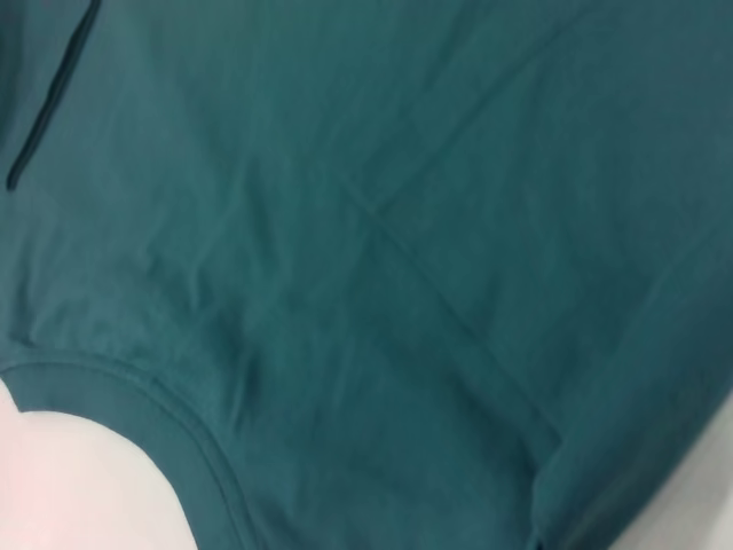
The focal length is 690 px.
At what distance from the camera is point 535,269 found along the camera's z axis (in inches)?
8.59

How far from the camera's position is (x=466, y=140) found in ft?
0.787

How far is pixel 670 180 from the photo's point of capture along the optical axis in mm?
203

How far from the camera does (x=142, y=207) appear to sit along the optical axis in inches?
12.57

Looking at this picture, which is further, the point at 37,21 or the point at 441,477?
the point at 37,21

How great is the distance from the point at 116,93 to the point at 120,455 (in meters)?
0.174

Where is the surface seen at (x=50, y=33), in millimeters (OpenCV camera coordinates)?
(-176, -133, 382)

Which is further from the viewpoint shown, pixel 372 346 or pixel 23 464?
pixel 23 464

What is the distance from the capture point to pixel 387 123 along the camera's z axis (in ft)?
0.848

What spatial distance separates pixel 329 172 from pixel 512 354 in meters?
0.102

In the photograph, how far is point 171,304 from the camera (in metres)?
0.298

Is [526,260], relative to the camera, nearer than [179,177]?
Yes

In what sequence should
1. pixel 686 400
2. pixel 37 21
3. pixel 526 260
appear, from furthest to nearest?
pixel 37 21 > pixel 526 260 > pixel 686 400

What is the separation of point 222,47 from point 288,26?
3.6cm

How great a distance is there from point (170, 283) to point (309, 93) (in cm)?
10.1

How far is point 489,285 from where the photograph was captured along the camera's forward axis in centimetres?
22.5

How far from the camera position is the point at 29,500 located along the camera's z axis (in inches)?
12.81

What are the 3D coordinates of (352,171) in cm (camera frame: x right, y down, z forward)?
(-0.8, -4.1, 26.3)

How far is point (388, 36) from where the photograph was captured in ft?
0.873

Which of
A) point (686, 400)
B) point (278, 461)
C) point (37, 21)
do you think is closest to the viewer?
point (686, 400)

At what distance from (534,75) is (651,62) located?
0.036m

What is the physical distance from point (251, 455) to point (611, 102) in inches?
6.93

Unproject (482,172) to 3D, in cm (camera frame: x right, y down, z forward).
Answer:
(3.7, -3.6, 23.4)
